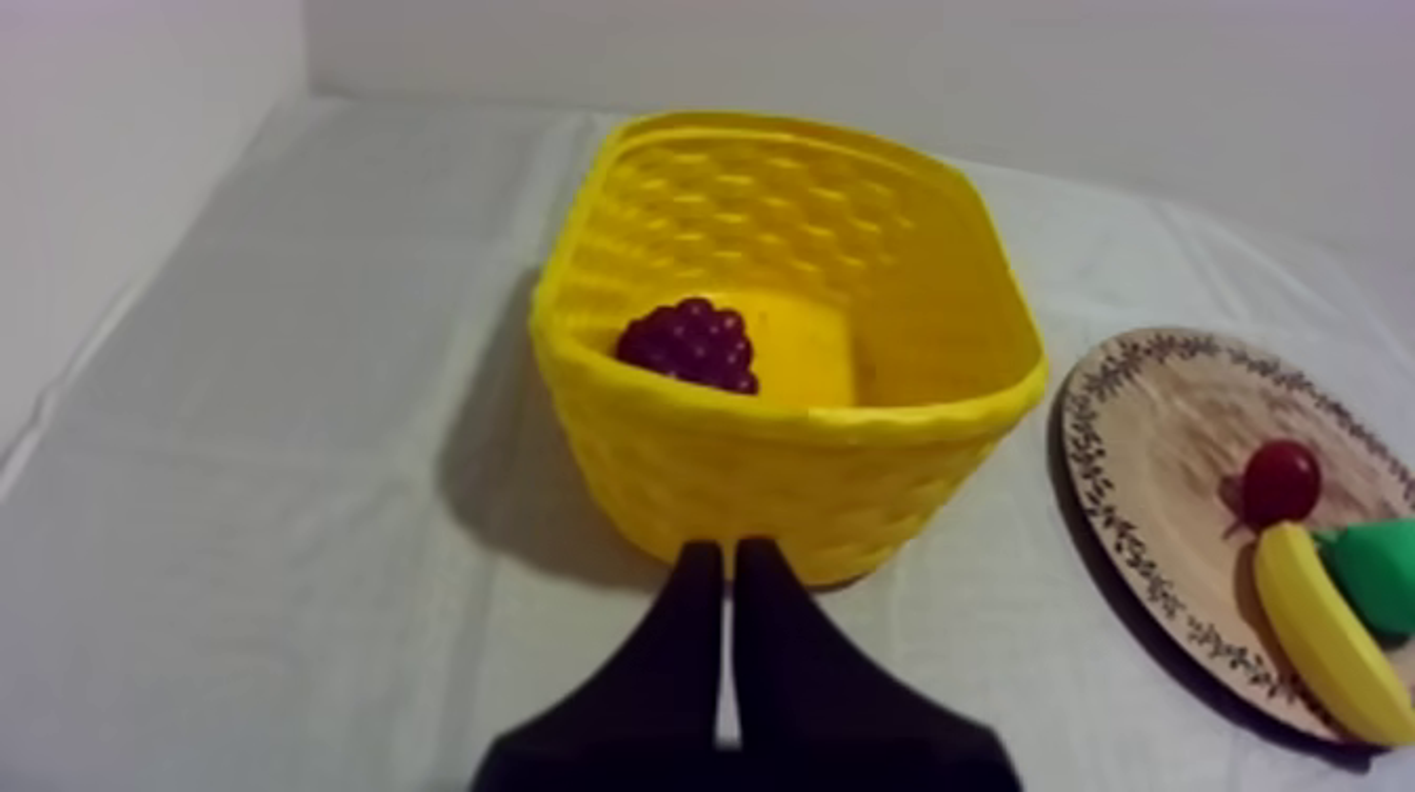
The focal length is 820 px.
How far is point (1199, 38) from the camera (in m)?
0.589
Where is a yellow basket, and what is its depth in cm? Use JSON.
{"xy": [632, 430], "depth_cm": 27.0}
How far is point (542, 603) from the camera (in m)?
0.317
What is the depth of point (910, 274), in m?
0.432
